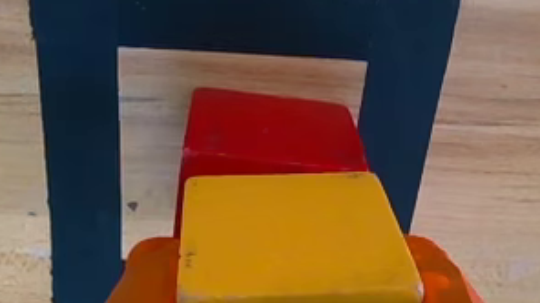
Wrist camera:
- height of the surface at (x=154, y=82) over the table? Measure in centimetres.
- 0.0 centimetres
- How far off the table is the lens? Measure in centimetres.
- 17.5 centimetres
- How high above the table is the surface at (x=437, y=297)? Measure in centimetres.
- 7.9 centimetres
